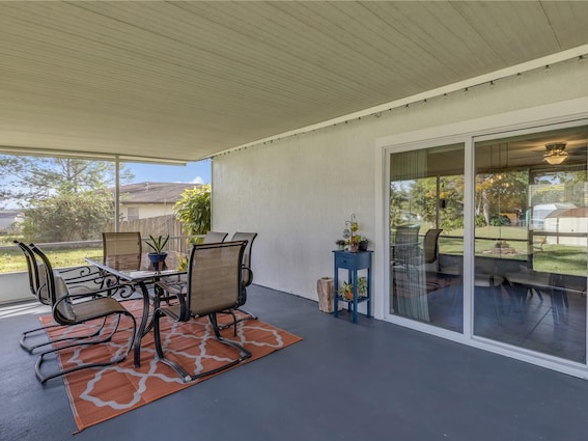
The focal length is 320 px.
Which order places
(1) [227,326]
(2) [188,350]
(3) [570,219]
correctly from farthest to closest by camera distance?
(1) [227,326] → (2) [188,350] → (3) [570,219]

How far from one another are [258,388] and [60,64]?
9.77 ft

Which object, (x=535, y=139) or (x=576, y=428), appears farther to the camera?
(x=535, y=139)

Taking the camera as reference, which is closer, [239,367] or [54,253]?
[239,367]

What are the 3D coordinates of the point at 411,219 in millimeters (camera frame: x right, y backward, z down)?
(1361, -3720, -12)

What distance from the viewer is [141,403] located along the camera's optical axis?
88.9 inches

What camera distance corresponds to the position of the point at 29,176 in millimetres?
5517

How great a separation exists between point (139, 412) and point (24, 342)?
6.96ft

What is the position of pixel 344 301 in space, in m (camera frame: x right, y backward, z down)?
(0.66, -4.14, 1.05)

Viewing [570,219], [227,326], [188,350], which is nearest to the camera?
[570,219]

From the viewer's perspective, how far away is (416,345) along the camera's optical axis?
3217 mm

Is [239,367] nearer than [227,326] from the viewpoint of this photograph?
Yes

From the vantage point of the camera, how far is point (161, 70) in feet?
8.86

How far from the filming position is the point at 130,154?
21.0 feet

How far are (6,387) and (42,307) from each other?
8.70ft

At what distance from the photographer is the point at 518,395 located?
7.56 ft

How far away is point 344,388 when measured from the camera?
2.43 meters

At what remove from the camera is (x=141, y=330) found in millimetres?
2911

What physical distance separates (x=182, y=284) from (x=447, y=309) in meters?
2.85

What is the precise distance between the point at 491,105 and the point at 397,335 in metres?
2.47

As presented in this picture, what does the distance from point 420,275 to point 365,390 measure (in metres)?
1.69

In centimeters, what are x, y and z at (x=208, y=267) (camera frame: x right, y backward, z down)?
(-73, -274, 40)

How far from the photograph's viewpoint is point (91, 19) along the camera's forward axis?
1.95m
